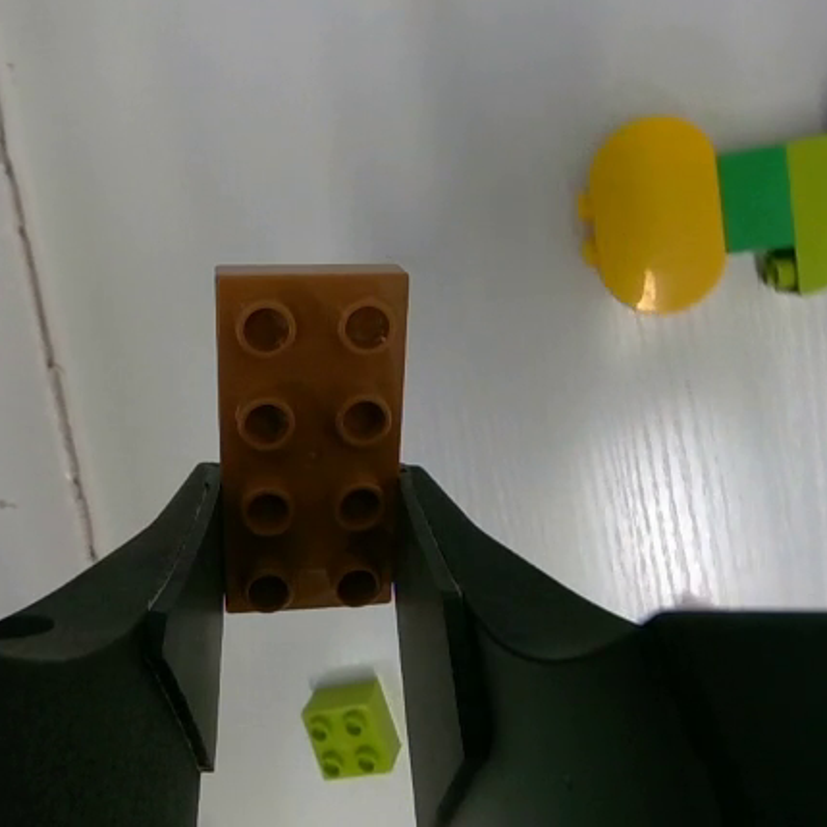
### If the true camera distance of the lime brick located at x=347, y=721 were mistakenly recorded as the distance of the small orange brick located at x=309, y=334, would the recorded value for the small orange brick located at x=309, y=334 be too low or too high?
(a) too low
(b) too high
(b)

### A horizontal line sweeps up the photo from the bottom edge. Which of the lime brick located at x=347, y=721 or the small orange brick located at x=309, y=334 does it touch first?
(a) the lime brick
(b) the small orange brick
(a)

